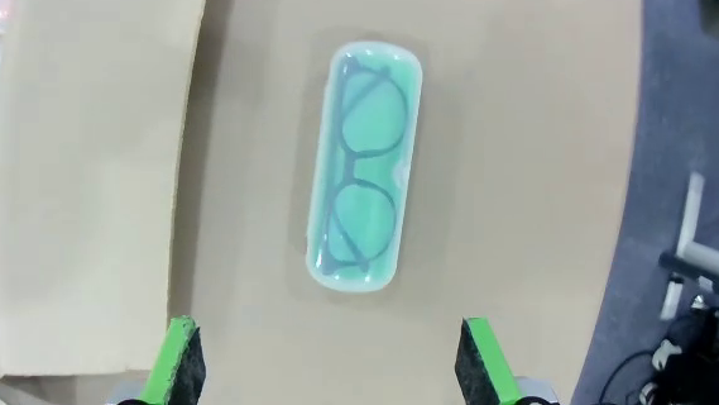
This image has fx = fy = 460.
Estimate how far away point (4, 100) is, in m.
0.207
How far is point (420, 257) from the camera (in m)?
0.324
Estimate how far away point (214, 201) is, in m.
0.313
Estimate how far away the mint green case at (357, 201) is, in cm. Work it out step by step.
True size ~ 17.3 cm
Endpoints: (345, 292), (380, 42)
Size in pixels = sqrt((380 - 345)**2 + (292 - 42)**2) = 252 px
Distance from the camera = focal length * true size / size in pixels = 460 * 17.3 / 252 = 31.6 cm
